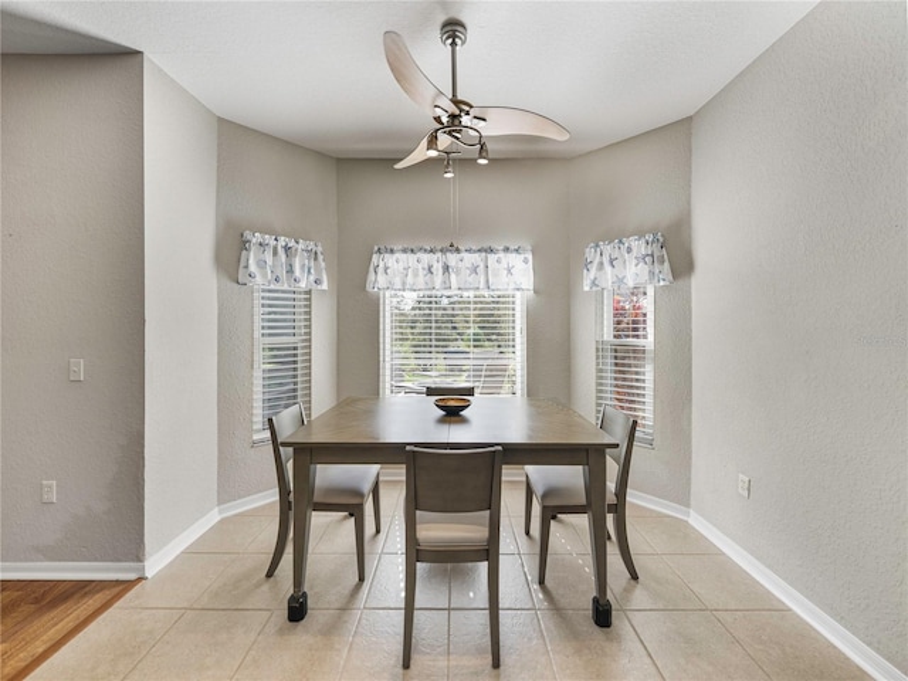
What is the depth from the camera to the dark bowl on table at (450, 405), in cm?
245.7
